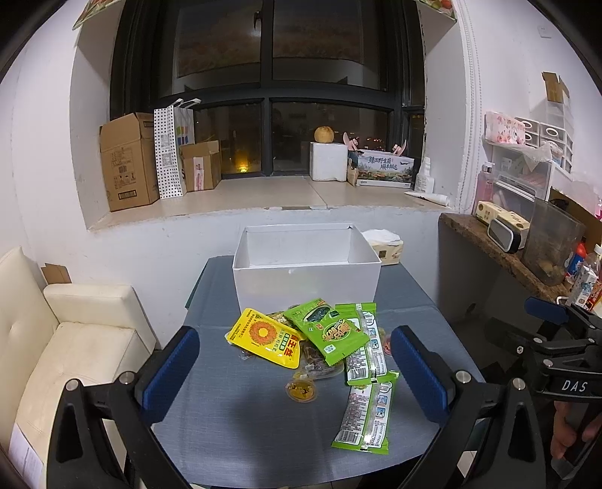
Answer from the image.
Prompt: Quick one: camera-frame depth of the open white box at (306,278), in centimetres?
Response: 43.1 centimetres

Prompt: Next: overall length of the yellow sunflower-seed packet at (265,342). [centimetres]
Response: 12.5 centimetres

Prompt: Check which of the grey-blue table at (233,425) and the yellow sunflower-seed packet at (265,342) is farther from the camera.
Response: the yellow sunflower-seed packet

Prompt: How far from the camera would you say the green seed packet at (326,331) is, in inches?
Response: 14.2 inches

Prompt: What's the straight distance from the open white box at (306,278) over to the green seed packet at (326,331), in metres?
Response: 0.112 metres

